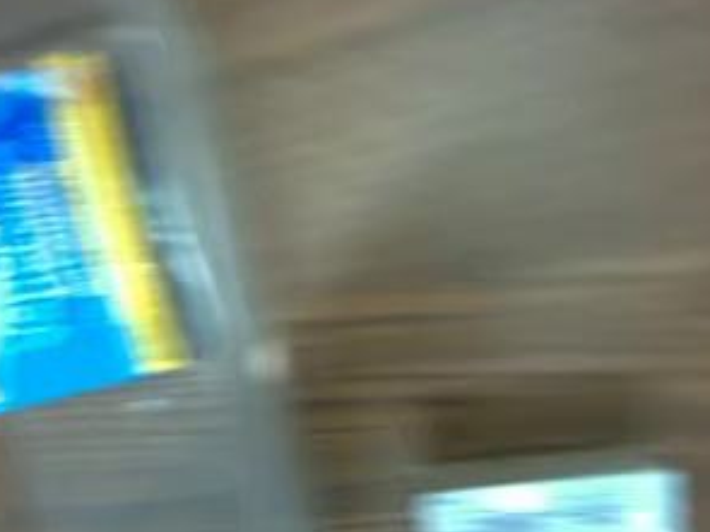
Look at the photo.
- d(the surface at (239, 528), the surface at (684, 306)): 18.9 centimetres
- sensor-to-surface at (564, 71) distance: 29.1 centimetres
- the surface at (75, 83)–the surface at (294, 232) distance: 9.4 centimetres
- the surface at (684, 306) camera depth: 28.8 centimetres
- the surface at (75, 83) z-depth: 27.0 centimetres
